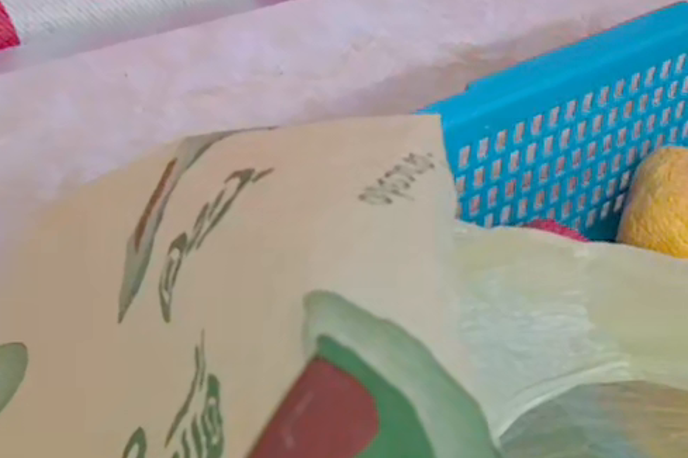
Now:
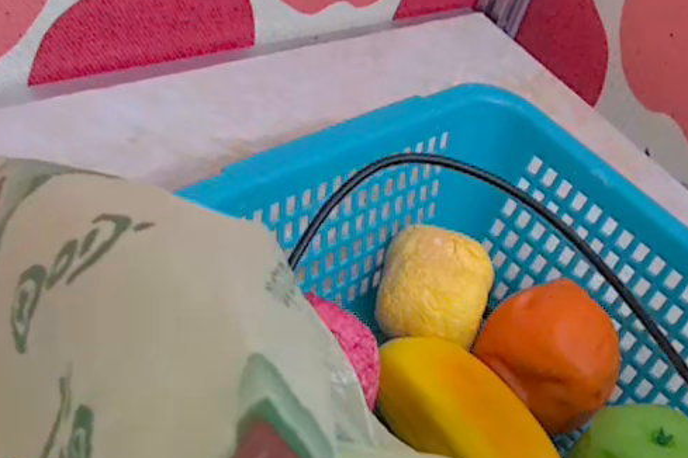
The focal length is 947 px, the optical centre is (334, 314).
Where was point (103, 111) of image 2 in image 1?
[328, 17]
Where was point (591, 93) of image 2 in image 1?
out of view
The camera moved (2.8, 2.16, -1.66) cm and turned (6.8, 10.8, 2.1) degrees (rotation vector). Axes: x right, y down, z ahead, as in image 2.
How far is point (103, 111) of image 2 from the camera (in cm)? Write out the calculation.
Same point in image 1: (328, 17)
Lens distortion: small, but non-square pixels can throw off triangulation
Depth by eye ≈ 59.6 cm
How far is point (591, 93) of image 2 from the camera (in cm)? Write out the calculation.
Same point in image 1: out of view, so can't triangulate
Depth by eye ≈ 85.8 cm
